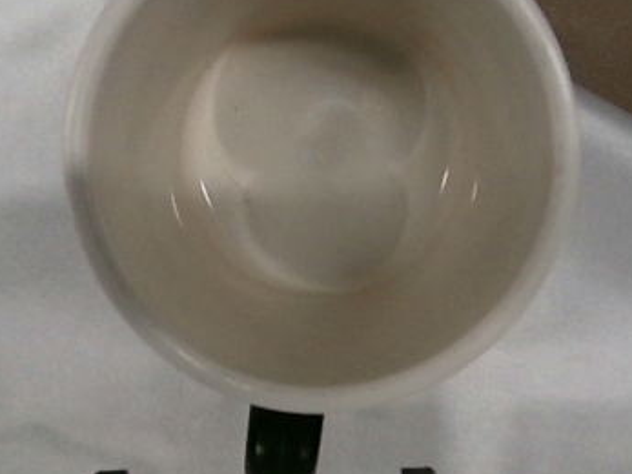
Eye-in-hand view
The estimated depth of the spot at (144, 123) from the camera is 17.5 cm.
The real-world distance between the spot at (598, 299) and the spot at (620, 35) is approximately 7.9 cm.
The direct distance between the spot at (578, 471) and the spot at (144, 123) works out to 16.6 cm.
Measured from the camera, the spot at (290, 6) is 18.2 cm away.
